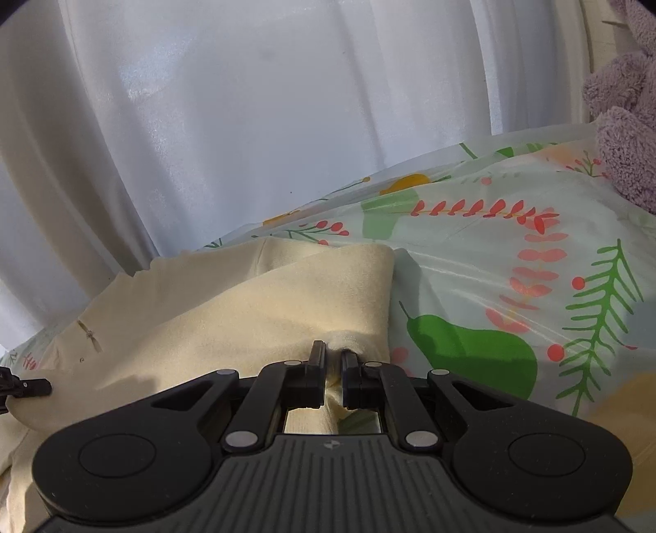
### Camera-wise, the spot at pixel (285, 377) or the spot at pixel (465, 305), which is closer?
spot at pixel (285, 377)

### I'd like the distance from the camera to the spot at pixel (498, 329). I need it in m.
0.155

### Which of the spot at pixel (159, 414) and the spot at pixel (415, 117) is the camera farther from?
spot at pixel (415, 117)

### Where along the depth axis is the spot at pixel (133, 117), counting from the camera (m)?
0.267

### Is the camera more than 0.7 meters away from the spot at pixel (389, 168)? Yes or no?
No.

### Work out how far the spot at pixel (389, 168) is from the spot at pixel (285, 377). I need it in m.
0.351

